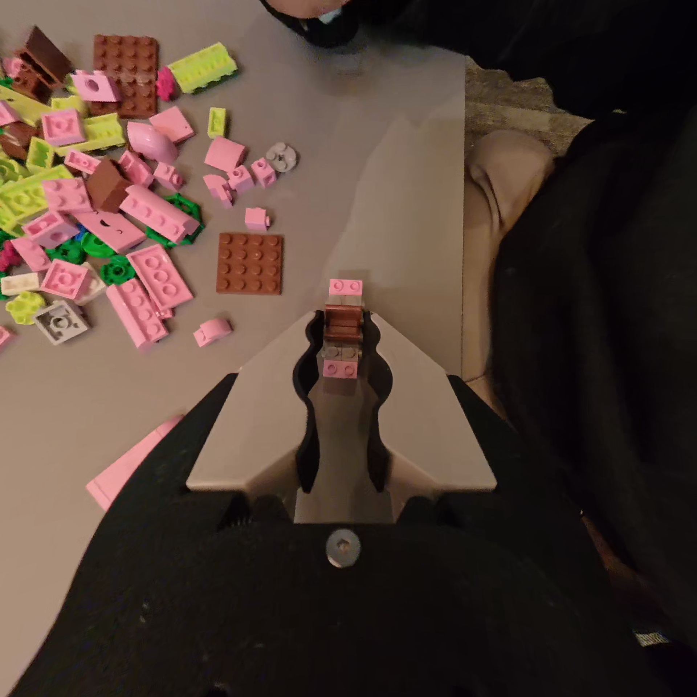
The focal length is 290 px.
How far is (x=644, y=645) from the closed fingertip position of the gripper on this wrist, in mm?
274

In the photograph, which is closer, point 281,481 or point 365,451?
point 281,481

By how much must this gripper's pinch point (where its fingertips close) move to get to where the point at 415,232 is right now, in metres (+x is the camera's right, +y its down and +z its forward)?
(0.038, -0.051, 0.012)

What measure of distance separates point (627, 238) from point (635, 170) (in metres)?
0.045

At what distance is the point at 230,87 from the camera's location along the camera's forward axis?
0.167m

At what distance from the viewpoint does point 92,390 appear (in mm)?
141

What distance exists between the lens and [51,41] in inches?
6.35

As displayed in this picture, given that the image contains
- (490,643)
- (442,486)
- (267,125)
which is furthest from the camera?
(267,125)

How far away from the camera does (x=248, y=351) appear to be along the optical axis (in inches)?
5.87

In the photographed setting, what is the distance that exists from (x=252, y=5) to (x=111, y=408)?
9.53 inches

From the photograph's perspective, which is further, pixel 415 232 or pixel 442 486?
pixel 415 232

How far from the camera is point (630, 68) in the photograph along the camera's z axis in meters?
0.180

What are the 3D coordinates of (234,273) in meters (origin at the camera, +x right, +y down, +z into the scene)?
(-0.059, -0.039, 0.150)

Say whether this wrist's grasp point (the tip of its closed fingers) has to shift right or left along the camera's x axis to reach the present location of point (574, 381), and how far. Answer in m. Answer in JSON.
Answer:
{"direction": "right", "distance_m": 0.137}

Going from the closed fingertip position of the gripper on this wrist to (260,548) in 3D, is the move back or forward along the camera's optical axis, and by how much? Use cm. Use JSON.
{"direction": "back", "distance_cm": 10.3}

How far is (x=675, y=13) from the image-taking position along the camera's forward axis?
0.511 ft

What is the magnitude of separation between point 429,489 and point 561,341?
171 millimetres

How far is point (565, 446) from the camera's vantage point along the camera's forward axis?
0.607 ft

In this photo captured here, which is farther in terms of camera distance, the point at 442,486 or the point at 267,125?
the point at 267,125

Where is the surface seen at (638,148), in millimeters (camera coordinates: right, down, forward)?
(167, -115, 168)

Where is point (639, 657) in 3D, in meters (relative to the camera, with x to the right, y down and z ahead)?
(0.042, 0.045, 0.042)

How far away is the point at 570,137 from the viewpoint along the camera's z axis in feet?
3.356

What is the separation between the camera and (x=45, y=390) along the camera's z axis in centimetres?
13.9

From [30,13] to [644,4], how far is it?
0.334m

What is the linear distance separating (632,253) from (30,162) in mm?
301

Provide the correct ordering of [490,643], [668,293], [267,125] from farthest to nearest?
1. [267,125]
2. [668,293]
3. [490,643]

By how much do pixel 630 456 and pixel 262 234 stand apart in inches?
8.98
